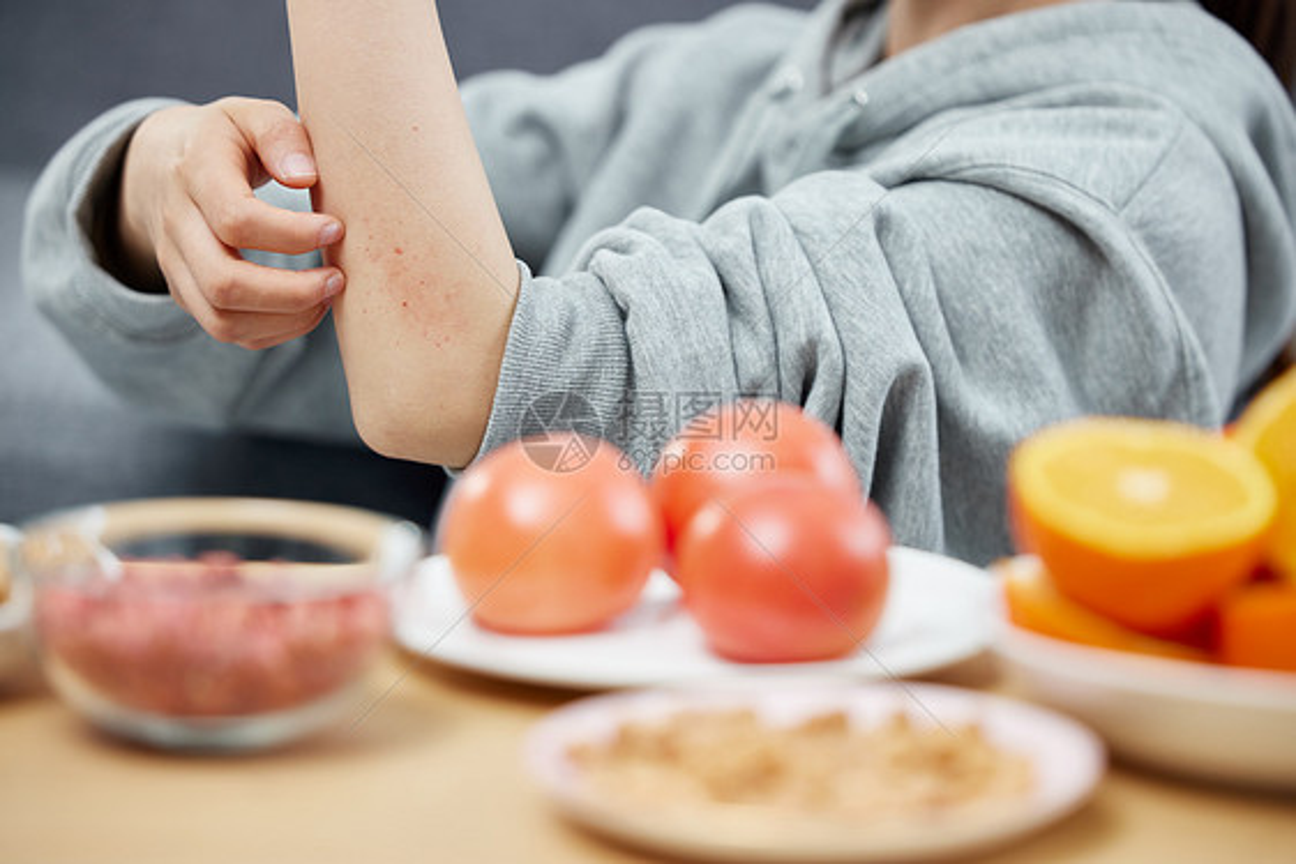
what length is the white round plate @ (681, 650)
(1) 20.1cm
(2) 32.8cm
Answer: 1
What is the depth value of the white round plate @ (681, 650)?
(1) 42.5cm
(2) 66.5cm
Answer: 2
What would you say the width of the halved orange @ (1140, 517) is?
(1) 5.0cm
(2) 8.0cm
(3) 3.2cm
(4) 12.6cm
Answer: 2
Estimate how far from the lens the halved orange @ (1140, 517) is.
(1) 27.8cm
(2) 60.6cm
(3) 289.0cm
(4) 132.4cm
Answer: 2
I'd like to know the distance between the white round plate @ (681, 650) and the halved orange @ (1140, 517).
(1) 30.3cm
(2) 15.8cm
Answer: 2
